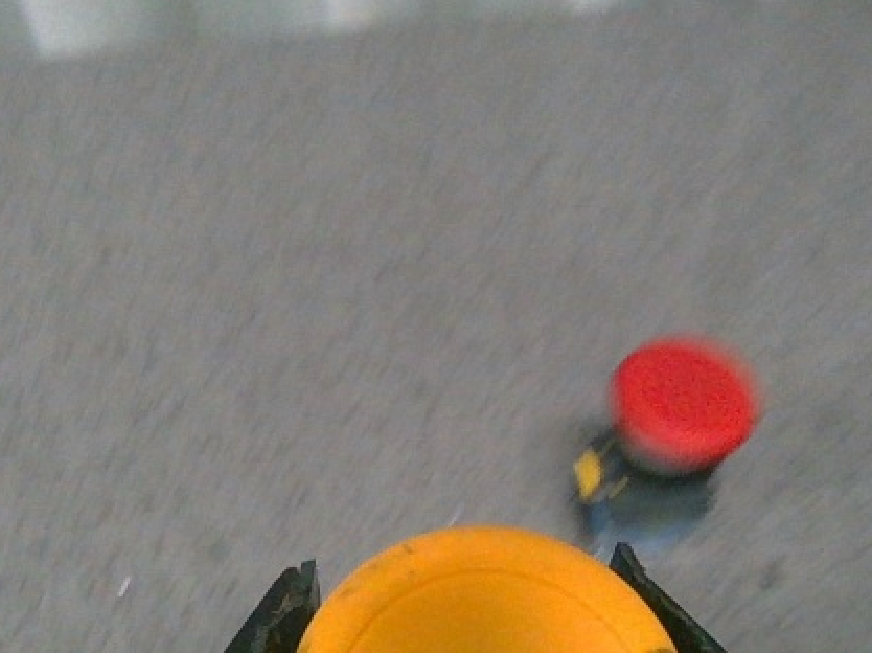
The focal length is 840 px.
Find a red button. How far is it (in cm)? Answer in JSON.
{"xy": [680, 394], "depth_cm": 22.2}
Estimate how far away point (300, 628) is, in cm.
8.2
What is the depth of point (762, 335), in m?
0.33
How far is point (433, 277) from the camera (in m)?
0.35
